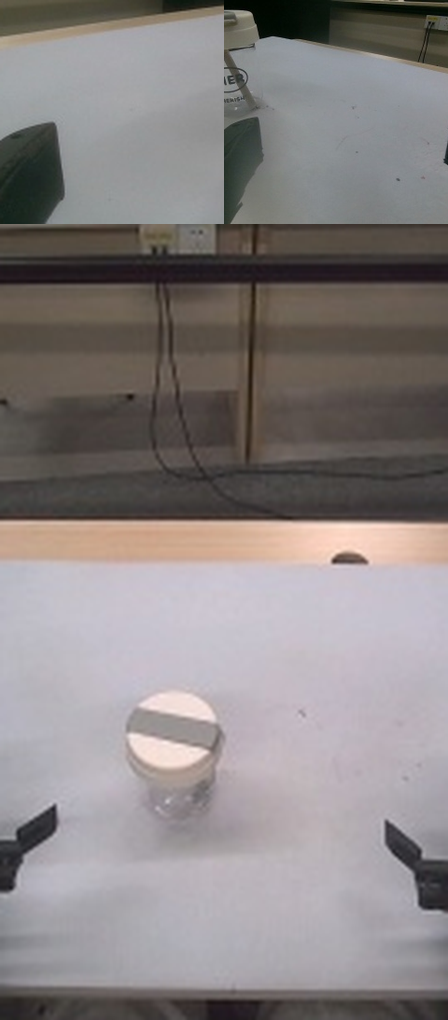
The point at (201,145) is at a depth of 254 millimeters.
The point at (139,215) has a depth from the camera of 200 millimeters.
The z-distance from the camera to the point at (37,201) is 84 millimeters.
